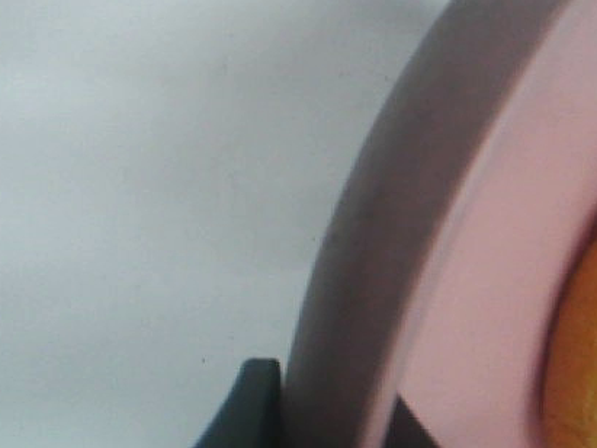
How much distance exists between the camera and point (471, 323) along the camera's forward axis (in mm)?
130

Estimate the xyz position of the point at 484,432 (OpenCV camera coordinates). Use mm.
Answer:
(35, 39, 137)

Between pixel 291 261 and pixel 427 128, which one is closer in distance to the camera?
pixel 427 128

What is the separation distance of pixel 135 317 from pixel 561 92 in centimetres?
17.4

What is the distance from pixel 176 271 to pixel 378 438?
177 mm

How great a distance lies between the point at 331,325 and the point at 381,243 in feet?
0.037

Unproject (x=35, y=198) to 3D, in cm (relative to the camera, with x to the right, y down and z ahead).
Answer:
(-7.8, -0.8, 21.7)

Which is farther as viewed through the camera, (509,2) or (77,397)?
(77,397)

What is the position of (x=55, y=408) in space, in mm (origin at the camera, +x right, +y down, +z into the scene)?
(-82, 62, 247)

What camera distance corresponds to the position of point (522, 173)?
126mm

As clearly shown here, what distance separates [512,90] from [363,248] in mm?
22

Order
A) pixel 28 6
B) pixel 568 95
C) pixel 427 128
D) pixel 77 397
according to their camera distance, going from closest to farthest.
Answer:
pixel 427 128 → pixel 568 95 → pixel 28 6 → pixel 77 397

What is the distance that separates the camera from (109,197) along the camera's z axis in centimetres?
23.1

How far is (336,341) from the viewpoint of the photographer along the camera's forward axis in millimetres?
81

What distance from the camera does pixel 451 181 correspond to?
0.237 ft

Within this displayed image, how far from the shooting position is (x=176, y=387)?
0.275m

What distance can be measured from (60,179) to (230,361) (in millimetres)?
104

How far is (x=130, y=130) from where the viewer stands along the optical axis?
22.6cm

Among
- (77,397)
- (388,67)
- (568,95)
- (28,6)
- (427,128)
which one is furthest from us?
(388,67)

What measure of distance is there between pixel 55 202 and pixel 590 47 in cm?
16.0

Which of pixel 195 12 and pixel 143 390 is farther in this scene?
pixel 143 390

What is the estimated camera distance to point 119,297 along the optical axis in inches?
9.69

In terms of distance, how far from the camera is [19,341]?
231 mm
